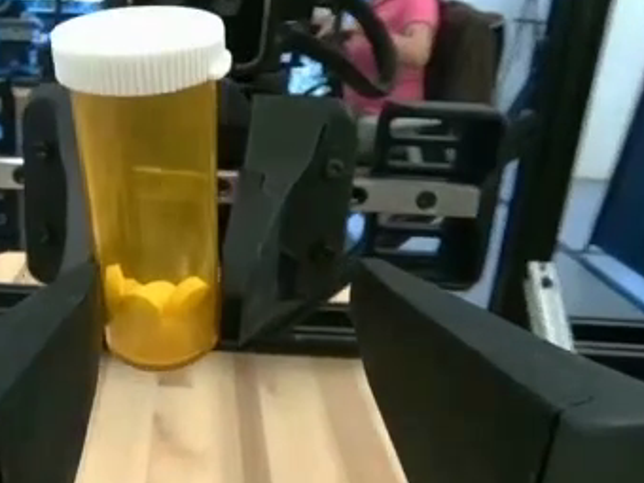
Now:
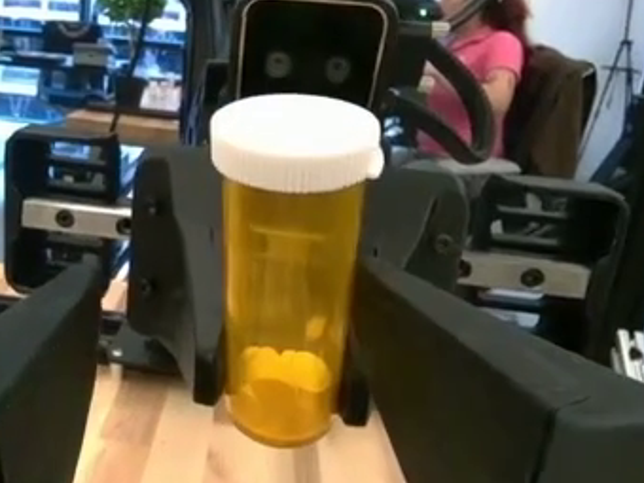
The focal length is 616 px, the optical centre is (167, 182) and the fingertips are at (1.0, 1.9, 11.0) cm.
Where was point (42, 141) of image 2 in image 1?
out of view
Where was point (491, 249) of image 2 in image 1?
[387, 175]
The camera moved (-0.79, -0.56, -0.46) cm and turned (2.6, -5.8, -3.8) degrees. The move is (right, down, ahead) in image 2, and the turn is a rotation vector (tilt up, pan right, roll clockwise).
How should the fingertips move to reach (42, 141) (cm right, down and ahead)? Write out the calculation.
In image 1: out of view, so can't triangulate
Depth ≈ 20.2 cm
Right of the camera = (x - centre x) × depth / focal length = (42 - 167) × 20.2 / 616 = -4.1 cm
Down from the camera = (y - centre y) × depth / focal length = (141 - 182) × 20.2 / 616 = -1.3 cm
Offset = (right, down, depth) - fingertips = (-4.1, -1.3, 20.2) - (1.0, 1.9, 11.0) = (-5.1, -3.2, 9.2) cm
Between the fingers? no
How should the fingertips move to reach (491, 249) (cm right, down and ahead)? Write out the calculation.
In image 1: (387, 175)
Lens distortion: too large to triangulate
Depth ≈ 18.5 cm
Right of the camera = (x - centre x) × depth / focal length = (491 - 167) × 18.5 / 616 = 9.7 cm
Down from the camera = (y - centre y) × depth / focal length = (249 - 182) × 18.5 / 616 = 2.0 cm
Offset = (right, down, depth) - fingertips = (9.7, 2.0, 18.5) - (1.0, 1.9, 11.0) = (8.7, 0.1, 7.5) cm
Between the fingers? no
